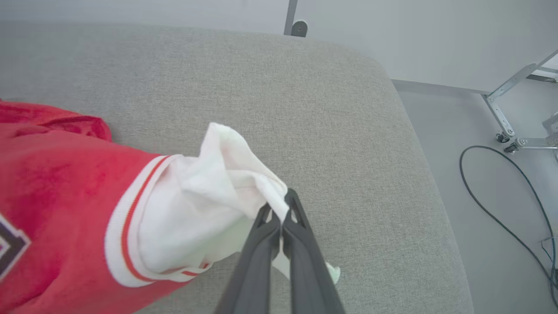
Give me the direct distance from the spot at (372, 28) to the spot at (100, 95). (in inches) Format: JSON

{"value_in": 26.9}

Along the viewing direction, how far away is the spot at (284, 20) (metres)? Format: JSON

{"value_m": 0.518}

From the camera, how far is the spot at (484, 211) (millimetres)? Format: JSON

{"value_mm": 697}

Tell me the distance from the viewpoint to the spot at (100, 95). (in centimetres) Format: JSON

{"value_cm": 23.3}

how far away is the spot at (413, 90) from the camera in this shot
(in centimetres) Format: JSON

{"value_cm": 89.9}

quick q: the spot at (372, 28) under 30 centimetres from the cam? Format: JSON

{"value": false}

